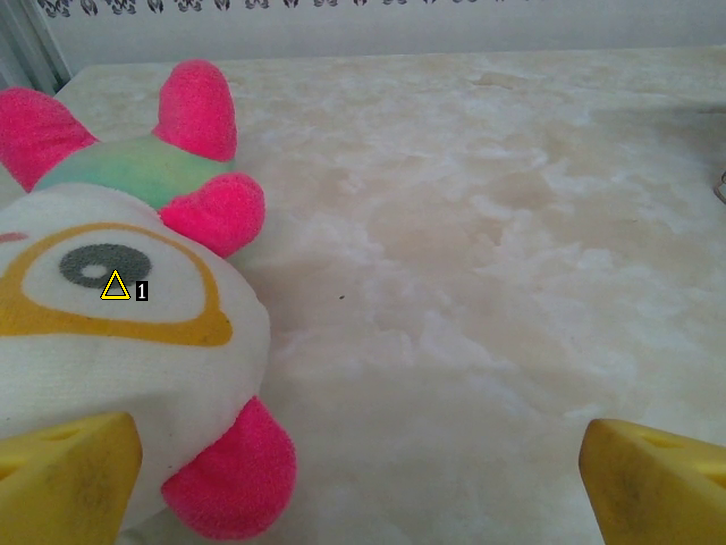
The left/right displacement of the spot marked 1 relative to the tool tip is 0.065 meters left.
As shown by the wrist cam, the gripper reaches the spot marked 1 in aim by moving up.
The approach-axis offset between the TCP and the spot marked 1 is 0.036 meters.
